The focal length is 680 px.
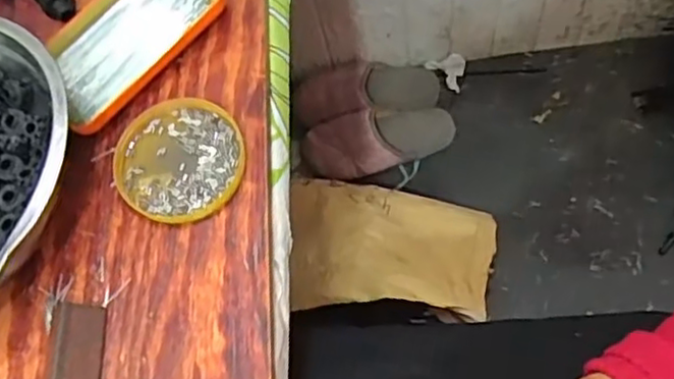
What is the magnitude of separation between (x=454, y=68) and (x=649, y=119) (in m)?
0.373

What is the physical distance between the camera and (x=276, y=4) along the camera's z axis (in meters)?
0.519

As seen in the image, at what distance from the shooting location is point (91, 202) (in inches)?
17.52

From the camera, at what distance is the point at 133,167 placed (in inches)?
17.50

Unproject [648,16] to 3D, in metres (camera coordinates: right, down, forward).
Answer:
(0.587, -0.325, 1.277)

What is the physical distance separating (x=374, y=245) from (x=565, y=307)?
367mm

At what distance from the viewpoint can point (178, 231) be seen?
1.397 ft

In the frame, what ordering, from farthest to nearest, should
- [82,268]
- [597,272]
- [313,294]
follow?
[597,272] → [313,294] → [82,268]

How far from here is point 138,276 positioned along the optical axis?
0.421 metres

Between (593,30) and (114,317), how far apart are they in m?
1.150

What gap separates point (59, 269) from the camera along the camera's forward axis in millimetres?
429

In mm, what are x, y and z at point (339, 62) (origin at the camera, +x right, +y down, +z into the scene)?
(5, -243, 1297)

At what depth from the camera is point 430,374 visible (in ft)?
1.554

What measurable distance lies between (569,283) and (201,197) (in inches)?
34.91

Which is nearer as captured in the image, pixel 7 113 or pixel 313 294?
pixel 7 113

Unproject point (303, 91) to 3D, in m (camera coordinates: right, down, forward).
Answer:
(-0.064, -0.189, 1.303)

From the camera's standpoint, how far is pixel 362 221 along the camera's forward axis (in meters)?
1.058

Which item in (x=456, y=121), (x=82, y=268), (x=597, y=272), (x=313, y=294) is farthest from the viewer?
(x=456, y=121)

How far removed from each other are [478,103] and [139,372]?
3.357ft

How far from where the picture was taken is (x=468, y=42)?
1277mm

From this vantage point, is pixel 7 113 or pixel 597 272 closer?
pixel 7 113

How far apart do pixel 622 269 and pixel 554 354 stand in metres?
0.760
